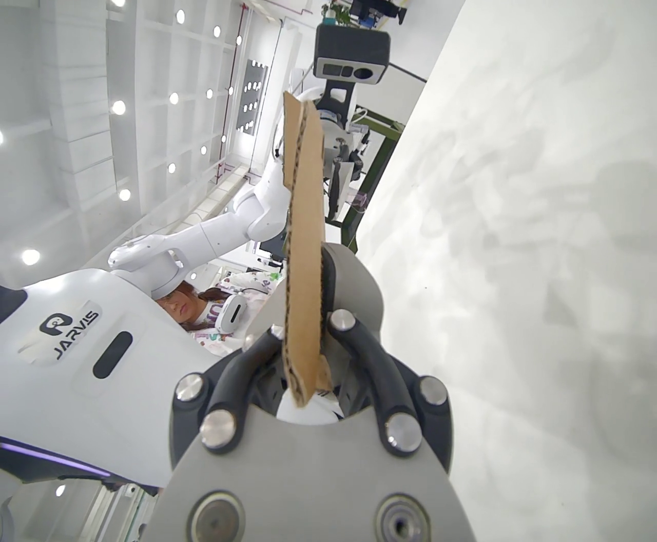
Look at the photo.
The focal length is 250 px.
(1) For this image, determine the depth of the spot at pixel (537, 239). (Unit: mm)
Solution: 209 millimeters.
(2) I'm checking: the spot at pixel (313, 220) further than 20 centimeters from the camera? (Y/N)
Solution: N.
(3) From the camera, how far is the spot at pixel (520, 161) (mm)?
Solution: 245 millimeters.
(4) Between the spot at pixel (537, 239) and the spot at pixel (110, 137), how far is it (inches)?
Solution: 225.6 inches.
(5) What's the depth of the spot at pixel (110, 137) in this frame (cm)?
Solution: 398.3 centimeters.
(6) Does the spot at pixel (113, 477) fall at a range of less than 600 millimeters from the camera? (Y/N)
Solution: Y.
